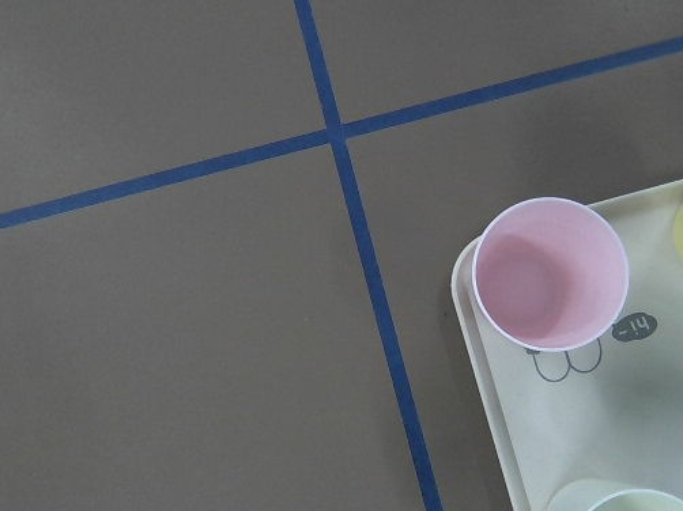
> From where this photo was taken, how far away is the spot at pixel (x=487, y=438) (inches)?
approximately 15 in
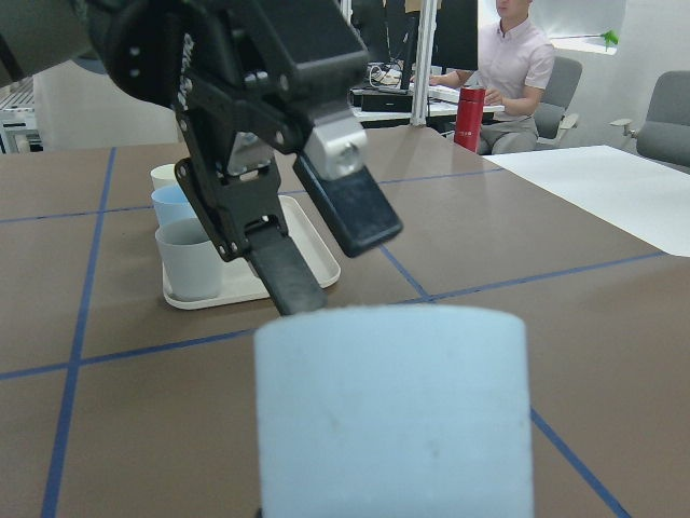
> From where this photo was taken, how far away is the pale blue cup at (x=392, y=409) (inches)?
approximately 4 in
